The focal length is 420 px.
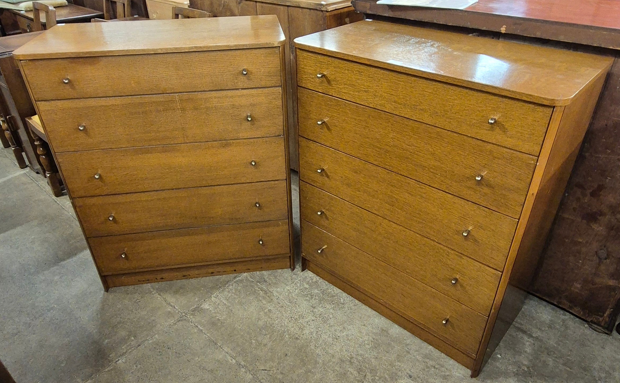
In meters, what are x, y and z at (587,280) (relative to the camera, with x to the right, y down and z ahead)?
(1.07, 0.34, 1.62)

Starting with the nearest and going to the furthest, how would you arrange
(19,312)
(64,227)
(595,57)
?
(595,57)
(19,312)
(64,227)

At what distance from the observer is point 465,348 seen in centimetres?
150

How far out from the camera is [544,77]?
3.61ft

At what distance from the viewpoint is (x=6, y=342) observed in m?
1.66

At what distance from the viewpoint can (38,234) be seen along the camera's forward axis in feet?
7.38

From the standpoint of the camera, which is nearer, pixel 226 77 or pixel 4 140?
pixel 226 77

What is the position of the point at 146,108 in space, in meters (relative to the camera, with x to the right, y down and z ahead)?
(-0.59, -0.30, 1.51)

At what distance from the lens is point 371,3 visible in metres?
1.66

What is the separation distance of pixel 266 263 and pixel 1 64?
172 centimetres

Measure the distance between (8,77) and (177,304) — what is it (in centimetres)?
155

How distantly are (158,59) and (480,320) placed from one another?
1392 mm

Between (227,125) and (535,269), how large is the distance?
1367 mm

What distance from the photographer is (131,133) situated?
1.55 metres

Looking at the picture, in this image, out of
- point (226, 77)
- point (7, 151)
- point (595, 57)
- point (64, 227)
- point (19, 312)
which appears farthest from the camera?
point (7, 151)

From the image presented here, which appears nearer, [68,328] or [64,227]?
[68,328]

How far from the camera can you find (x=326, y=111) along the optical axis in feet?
4.91

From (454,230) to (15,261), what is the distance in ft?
6.78

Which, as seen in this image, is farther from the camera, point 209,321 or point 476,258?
point 209,321

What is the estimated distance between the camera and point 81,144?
1546mm

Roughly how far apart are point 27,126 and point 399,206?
223cm

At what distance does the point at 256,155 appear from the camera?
1659 mm

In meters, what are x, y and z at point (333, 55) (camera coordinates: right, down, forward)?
(0.08, -0.44, 1.36)
